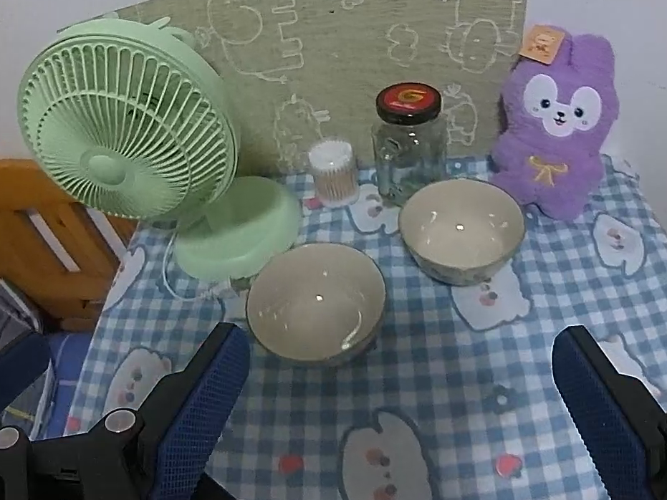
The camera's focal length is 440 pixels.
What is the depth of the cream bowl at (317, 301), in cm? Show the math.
Physical span ≈ 12.5 cm
Opposite edges: (246, 304), (385, 304)
Apparent span = 385 − 246 = 139 px
Distance = focal length × physical span / apparent span = 440 × 12.5 / 139 = 39.6 cm
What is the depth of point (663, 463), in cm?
6.1
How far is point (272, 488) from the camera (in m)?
0.310
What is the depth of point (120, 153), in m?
0.290
